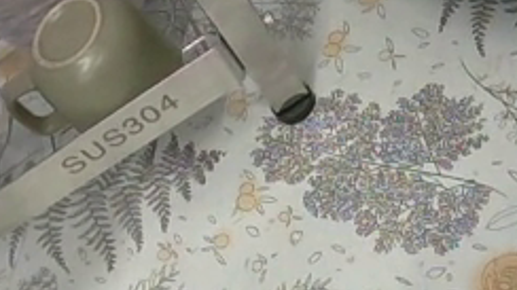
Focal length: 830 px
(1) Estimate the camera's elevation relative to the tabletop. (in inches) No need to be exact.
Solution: 14
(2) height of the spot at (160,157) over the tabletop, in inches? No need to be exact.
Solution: 0
